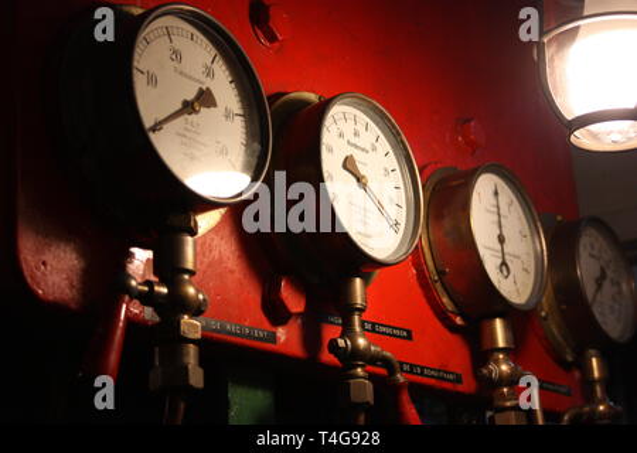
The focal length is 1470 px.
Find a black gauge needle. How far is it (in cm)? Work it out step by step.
Location: (501, 237)
Endpoints: (494, 184), (506, 278)
Size in the image = √((506 − 494)² + (278 − 184)²) = 95 px
Physical size ≈ 9.4 cm
Distance = focal length × physical size ÷ size in the image = 1470 × 9.4 ÷ 95 = 145.5 cm
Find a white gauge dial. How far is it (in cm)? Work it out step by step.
Location: (197, 106)
Endpoints: (159, 17), (234, 196)
Size in the image = √((234 − 159)² + (196 − 17)²) = 194 px
Physical size ≈ 15.1 cm
Distance = focal length × physical size ÷ size in the image = 1470 × 15.1 ÷ 194 = 114.4 cm
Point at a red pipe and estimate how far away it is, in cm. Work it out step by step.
Location: (108, 341)
Endpoints: (96, 375), (122, 296)
Size in the image = √((122 − 96)² + (375 − 296)²) = 83 px
Physical size ≈ 5.8 cm
Distance = focal length × physical size ÷ size in the image = 1470 × 5.8 ÷ 83 = 102.7 cm
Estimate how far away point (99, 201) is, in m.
1.092
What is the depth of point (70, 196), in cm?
108.3
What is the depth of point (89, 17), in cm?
112.9
